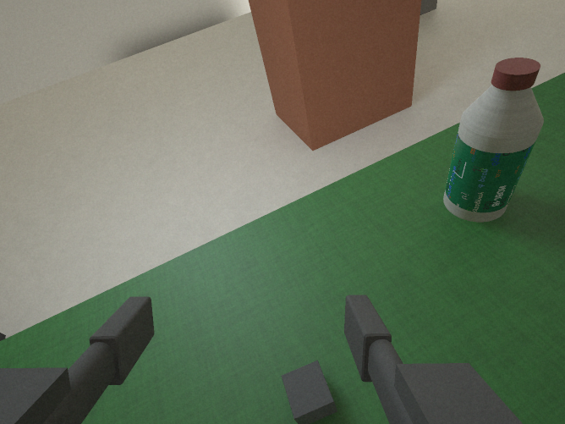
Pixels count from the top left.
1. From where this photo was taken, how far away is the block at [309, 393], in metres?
about 0.233 metres
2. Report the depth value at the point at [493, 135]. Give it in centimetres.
about 26.9 centimetres
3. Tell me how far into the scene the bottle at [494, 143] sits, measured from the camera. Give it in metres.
about 0.272 metres
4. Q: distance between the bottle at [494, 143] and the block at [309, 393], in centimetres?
about 25.6 centimetres
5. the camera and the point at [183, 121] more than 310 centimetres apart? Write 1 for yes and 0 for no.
0
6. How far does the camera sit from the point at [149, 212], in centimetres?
about 172.4 centimetres
